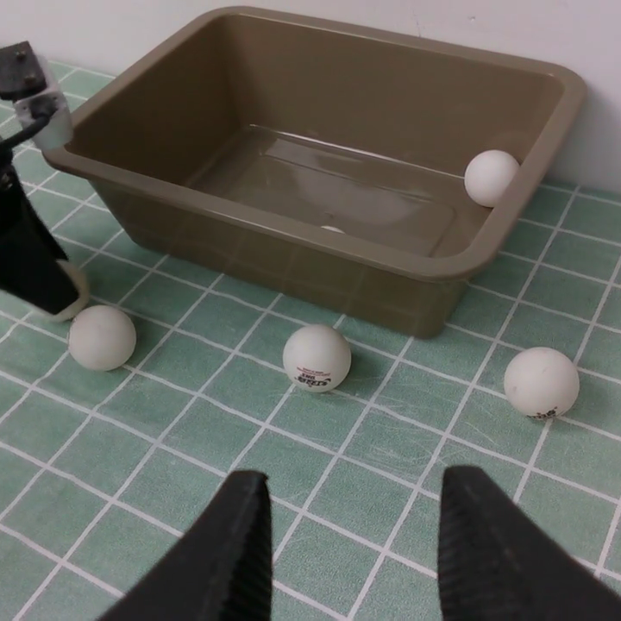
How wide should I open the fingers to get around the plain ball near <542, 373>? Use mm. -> 40
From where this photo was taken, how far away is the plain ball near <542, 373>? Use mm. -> 423
